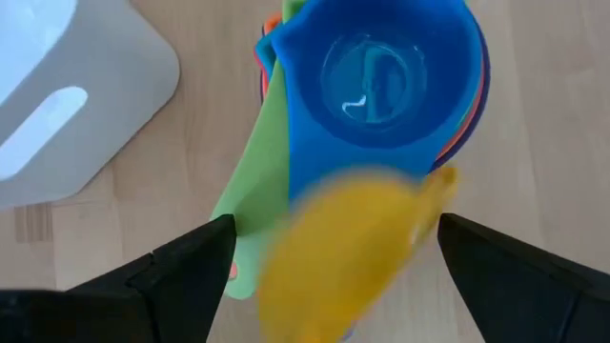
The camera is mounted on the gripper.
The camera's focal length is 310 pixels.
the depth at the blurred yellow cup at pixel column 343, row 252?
9 centimeters
